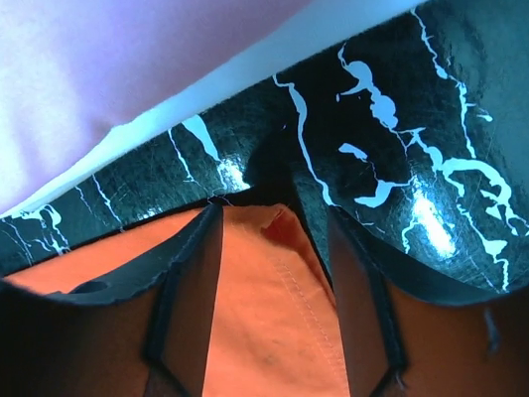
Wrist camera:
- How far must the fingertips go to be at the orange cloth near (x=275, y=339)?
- 8.1 centimetres
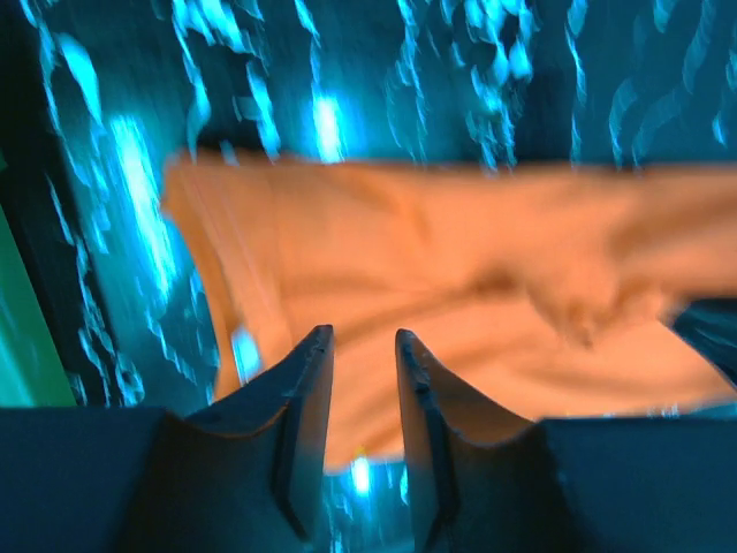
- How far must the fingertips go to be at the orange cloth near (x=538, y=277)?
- 15.8 centimetres
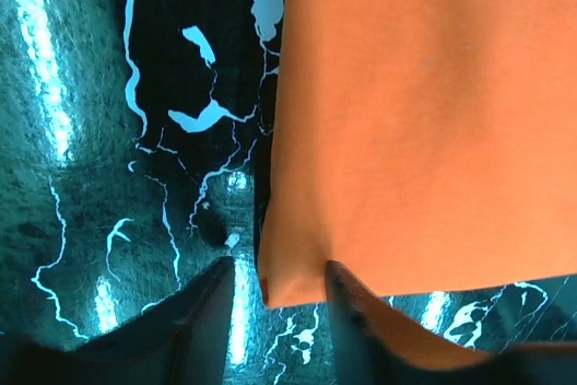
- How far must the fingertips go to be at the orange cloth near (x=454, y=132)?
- 7.2 centimetres
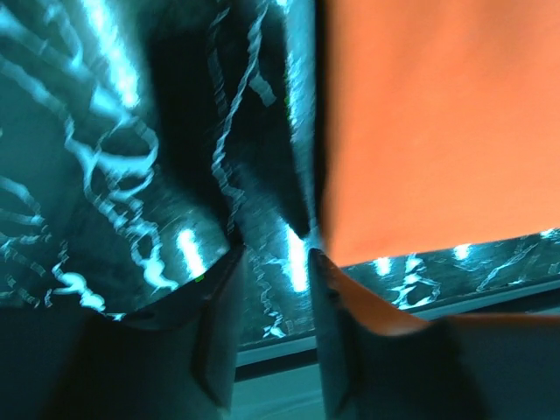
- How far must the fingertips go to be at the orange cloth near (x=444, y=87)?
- 9.0 centimetres
